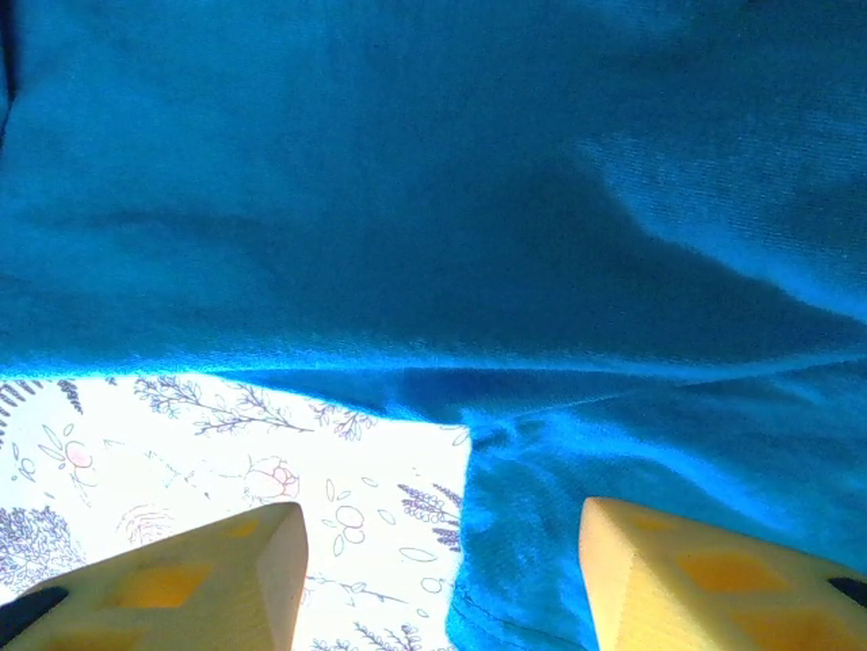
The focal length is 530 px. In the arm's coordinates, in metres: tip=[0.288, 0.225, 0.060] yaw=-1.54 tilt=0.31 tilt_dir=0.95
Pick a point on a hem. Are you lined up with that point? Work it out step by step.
Hem: at (501, 543)
Going straight down, the gripper lands at: (480, 432)
Gap right in the picture ≈ 0.006 m
Gap up in the picture ≈ -0.032 m
Picture right, in the arm's axes = (cos(yaw), sin(yaw)) = (cos(-1.54), sin(-1.54)) = (0.031, -1.000)
Picture up, in the arm's axes = (-sin(yaw), cos(yaw)) = (1.000, 0.031)
Move = gap right × picture right + gap up × picture up = 0.006 × (0.031, -1.000) + (-0.032) × (1.000, 0.031) = (-0.032, -0.007) m
Target = tip + move = (0.288, 0.225) + (-0.032, -0.007) = (0.256, 0.218) m
Length of the move = √((-0.032)² + (-0.007)²) = 0.033 m
Lined up (within 0.02 m)? 0.033 ≥ 0.02, so no
